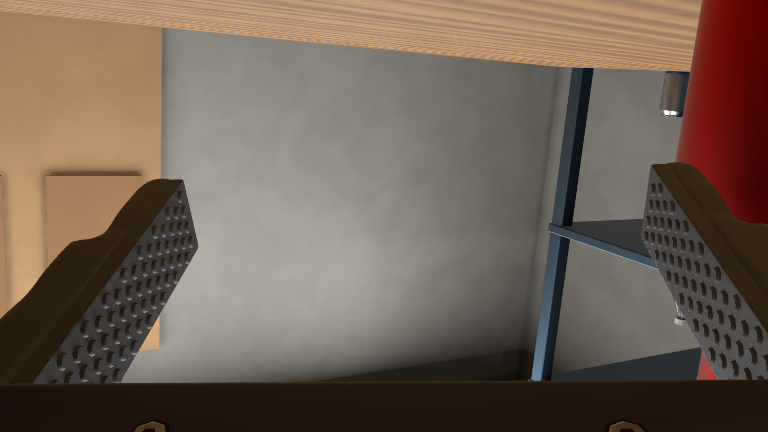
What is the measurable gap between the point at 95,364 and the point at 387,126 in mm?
3736

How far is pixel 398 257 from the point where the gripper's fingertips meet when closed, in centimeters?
389.0

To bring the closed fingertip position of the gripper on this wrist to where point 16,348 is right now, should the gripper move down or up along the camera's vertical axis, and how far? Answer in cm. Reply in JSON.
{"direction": "down", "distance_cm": 2.3}

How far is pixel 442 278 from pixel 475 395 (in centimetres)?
419.2

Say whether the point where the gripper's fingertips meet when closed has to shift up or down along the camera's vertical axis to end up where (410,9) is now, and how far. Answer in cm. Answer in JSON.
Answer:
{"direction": "up", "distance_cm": 15.2}

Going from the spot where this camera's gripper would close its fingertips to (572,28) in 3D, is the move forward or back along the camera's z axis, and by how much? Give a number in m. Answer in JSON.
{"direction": "forward", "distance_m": 0.386}

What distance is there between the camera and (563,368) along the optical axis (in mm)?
4353

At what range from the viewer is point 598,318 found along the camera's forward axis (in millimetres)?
4072

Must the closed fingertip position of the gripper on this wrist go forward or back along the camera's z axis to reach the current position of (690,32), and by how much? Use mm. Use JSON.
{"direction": "forward", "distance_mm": 343}

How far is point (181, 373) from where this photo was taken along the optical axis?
11.688ft

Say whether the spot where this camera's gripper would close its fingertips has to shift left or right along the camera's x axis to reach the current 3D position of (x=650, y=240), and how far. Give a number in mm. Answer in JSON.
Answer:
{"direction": "right", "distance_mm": 54}

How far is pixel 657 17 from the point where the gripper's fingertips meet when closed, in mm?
337

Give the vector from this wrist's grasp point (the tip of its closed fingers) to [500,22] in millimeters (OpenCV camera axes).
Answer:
(88, -156, 383)

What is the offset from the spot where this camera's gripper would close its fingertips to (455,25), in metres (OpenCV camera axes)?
(0.058, -0.172, 0.448)

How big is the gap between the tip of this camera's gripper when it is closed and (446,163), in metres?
3.926

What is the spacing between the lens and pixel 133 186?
124.41 inches

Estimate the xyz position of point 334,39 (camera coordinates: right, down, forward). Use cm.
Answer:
(-7.8, -27.9, 105.8)

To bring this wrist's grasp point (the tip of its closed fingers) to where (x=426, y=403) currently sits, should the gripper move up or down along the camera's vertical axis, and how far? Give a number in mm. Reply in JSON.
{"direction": "down", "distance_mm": 23}

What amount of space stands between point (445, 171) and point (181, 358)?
6.064 feet

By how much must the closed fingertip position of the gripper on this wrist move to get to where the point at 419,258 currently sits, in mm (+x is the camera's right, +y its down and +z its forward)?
(212, 264, 3955)
